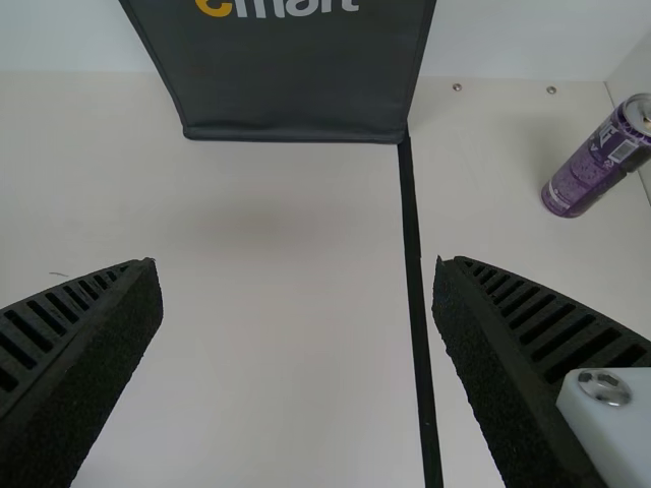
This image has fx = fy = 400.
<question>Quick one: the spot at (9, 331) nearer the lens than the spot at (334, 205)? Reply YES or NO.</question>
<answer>YES</answer>
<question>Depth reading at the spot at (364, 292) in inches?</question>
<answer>17.8</answer>
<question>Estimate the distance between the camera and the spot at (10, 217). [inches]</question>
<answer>19.0</answer>
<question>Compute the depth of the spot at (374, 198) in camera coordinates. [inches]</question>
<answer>19.8</answer>
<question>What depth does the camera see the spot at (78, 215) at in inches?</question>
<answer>19.2</answer>
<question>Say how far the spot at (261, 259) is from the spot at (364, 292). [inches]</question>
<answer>4.9</answer>
